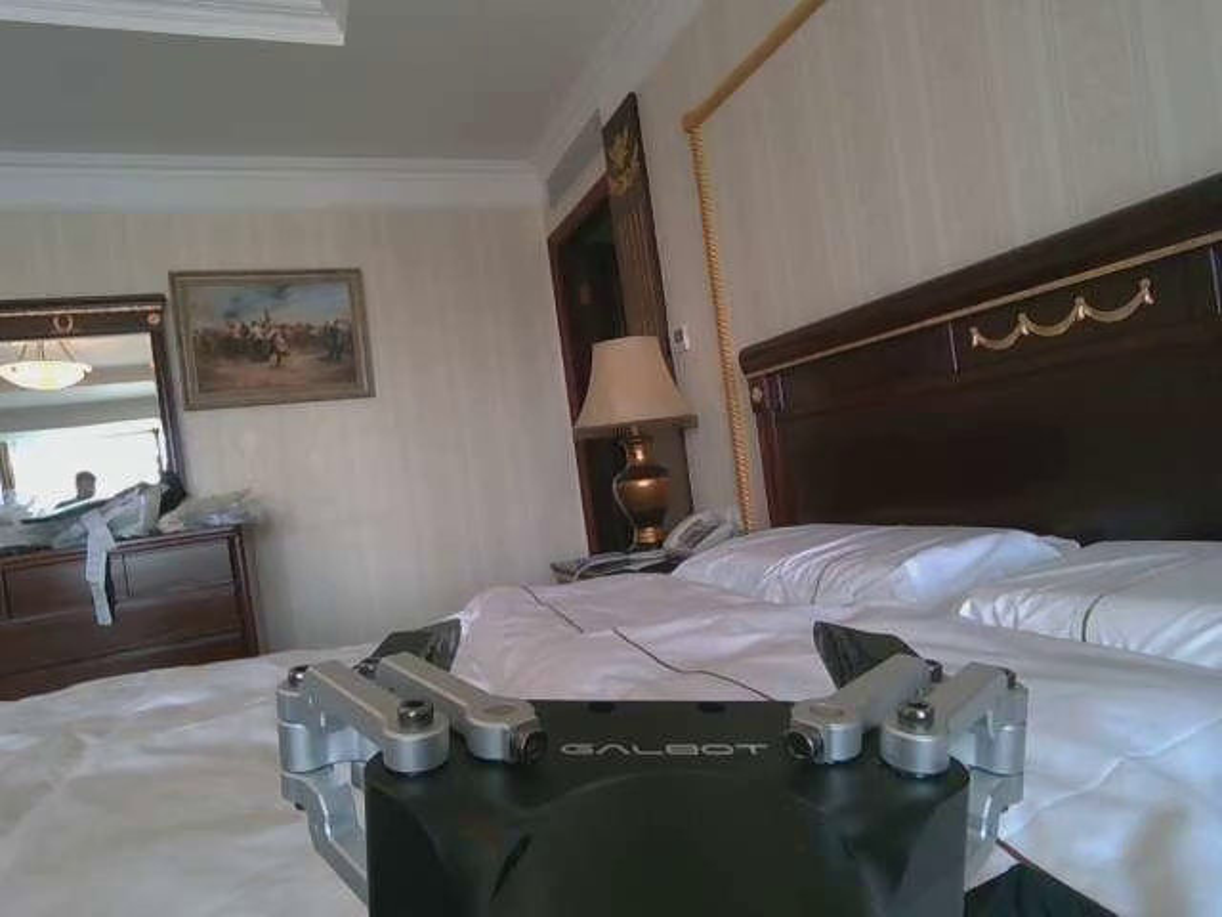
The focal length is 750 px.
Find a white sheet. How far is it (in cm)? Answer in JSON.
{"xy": [142, 807], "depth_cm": 78.7}
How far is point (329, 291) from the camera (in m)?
3.492
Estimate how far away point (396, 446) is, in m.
3.571
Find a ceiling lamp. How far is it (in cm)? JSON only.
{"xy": [35, 371], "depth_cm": 301.3}
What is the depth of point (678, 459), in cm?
281.6
